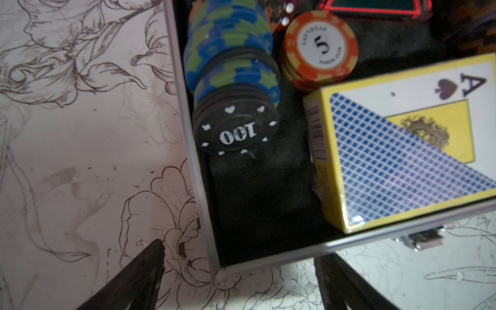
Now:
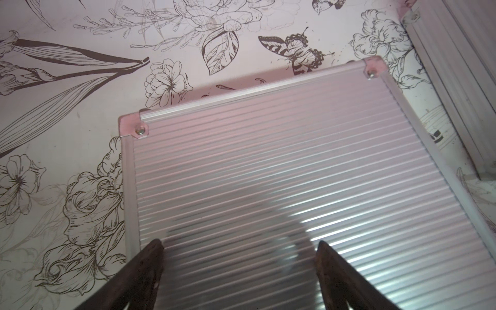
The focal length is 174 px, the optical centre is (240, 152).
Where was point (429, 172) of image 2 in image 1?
out of view
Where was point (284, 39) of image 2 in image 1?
out of view
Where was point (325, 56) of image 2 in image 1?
out of view
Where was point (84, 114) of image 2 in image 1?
out of view
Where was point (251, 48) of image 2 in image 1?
out of view
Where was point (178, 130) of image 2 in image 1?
out of view
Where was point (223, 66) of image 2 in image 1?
out of view
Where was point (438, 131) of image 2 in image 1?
out of view
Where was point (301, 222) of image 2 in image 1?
out of view
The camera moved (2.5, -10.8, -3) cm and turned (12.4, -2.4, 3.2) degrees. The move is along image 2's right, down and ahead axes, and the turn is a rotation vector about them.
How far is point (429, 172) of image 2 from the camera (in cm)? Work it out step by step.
In image 1: out of view, so can't triangulate
Depth by eye ≈ 11.6 cm
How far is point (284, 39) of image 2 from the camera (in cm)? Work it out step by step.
In image 1: out of view, so can't triangulate
Depth by eye ≈ 22.2 cm
